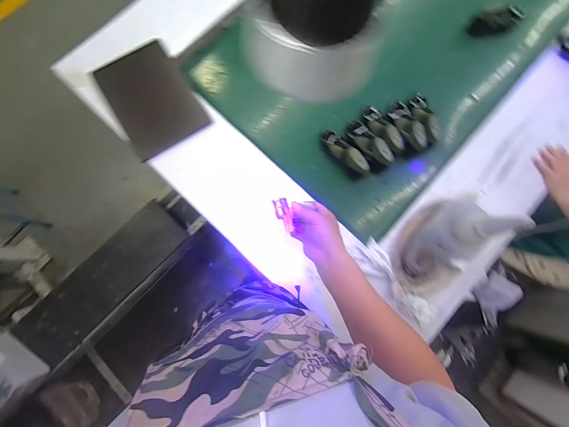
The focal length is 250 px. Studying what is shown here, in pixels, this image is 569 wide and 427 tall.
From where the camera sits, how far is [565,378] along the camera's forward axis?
975 mm

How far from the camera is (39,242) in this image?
56.94 inches

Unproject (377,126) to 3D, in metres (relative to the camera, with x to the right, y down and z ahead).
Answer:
(0.278, -0.259, 0.747)

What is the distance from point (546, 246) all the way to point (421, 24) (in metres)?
0.878

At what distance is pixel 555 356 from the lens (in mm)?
1033

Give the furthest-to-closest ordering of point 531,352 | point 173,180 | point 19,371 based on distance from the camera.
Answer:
point 531,352, point 19,371, point 173,180

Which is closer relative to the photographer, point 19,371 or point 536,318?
point 19,371

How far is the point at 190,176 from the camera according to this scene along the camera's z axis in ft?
2.290

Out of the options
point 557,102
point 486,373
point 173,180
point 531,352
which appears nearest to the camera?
point 173,180

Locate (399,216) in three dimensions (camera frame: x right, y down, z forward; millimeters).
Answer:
(328, 9, 711)

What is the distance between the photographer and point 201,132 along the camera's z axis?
0.735 m

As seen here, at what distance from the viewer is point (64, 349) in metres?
1.042

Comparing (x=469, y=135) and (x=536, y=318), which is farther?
(x=536, y=318)

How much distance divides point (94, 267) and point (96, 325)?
0.255 m

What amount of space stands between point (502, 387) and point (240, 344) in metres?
1.595

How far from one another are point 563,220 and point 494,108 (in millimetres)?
373

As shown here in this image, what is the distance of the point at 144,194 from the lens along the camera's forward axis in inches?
60.38

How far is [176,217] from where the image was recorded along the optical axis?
1.225 metres

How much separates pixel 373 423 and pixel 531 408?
1554 mm

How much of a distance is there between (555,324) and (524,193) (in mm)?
784

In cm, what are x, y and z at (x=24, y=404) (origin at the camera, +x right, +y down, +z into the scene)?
(-112.1, 82.1, 107.8)

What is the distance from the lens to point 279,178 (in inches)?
27.94

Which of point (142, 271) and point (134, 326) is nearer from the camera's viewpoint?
point (142, 271)
